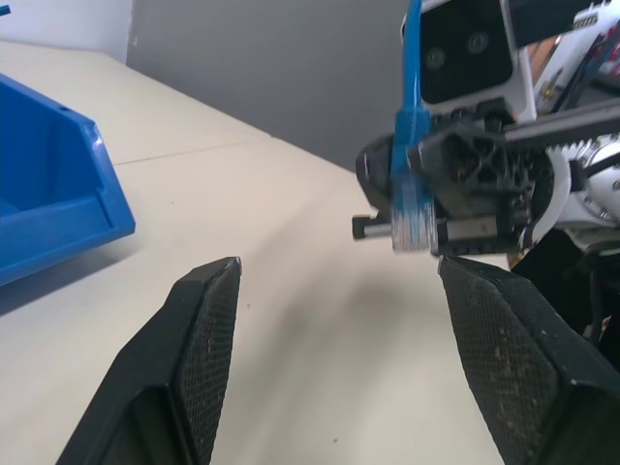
1. Which of these is closer to the viewer: the plug at (412, 207) or pixel (354, 438)?
plug at (412, 207)
2. Find the depth of pixel (485, 361). In cm, please. Number only.
7.7
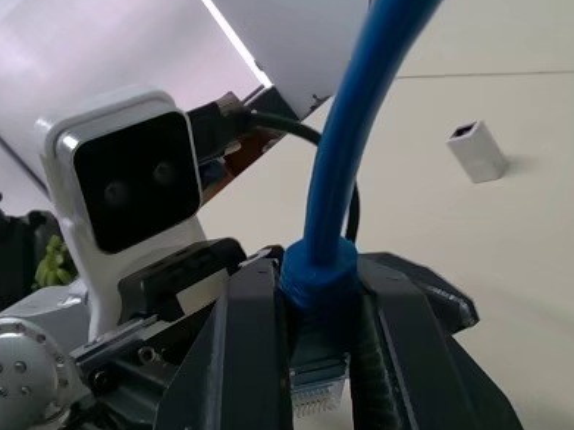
3. Which of these is closer to the viewer: pixel (156, 370) or pixel (310, 267)?
pixel (310, 267)
4. Find the depth of the plug at (319, 373). In cm, please. Number only.
9.3
